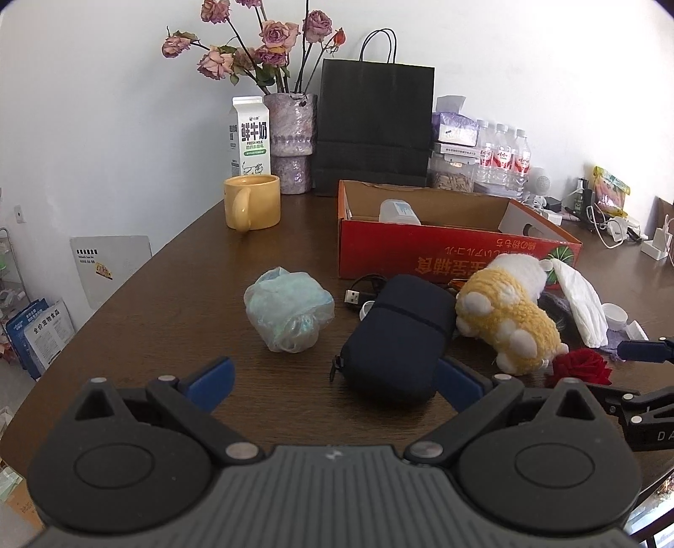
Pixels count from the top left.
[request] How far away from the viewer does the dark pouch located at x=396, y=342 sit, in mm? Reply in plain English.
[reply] The dark pouch located at x=396, y=342 appears at a camera distance of 217 mm.
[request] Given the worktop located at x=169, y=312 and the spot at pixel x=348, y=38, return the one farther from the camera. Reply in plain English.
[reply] Seen from the camera, of the worktop located at x=169, y=312 and the spot at pixel x=348, y=38 the further one is the spot at pixel x=348, y=38.
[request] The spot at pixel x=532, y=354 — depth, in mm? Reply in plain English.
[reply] The spot at pixel x=532, y=354 has a depth from the camera of 195 mm.
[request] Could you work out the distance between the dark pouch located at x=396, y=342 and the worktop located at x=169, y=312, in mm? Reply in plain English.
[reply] The distance from the dark pouch located at x=396, y=342 to the worktop located at x=169, y=312 is 224 mm.
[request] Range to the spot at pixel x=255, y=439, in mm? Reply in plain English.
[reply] The spot at pixel x=255, y=439 lies at roughly 176 mm from the camera.
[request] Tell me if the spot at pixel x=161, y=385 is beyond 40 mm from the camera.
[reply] yes
